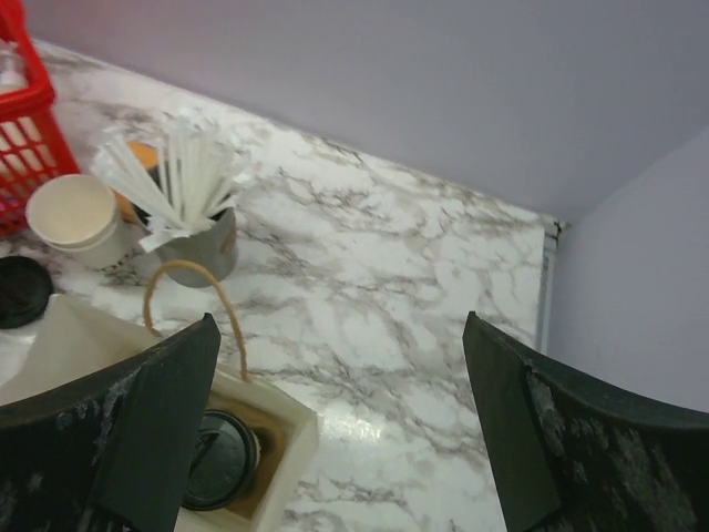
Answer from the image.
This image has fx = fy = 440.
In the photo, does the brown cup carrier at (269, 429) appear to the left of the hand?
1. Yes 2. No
1
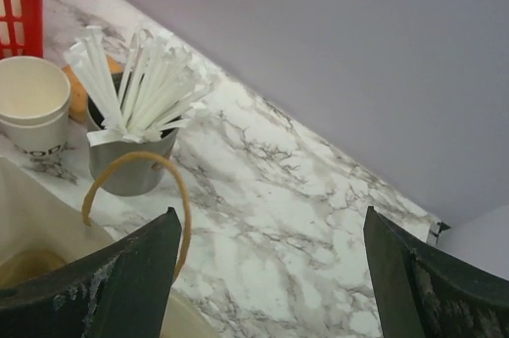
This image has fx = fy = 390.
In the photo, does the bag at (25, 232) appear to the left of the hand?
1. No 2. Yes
2
